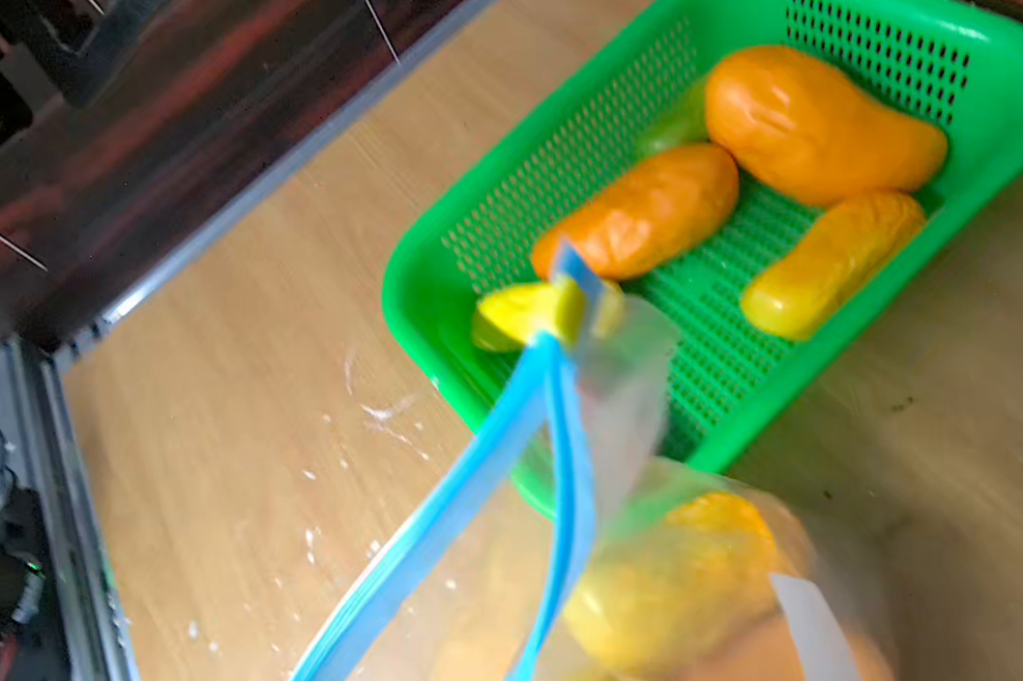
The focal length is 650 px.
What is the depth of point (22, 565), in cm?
54.5
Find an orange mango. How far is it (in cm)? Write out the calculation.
Location: (818, 124)
Edges: (710, 72), (912, 192)
Size in pixels = sqrt((912 - 710)**2 + (192 - 72)**2) = 235 px
Actual size ~ 14.6 cm
Distance from the camera = focal length * actual size / size in pixels = 650 * 14.6 / 235 = 40.4 cm
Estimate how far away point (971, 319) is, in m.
0.399
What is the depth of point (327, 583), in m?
0.477
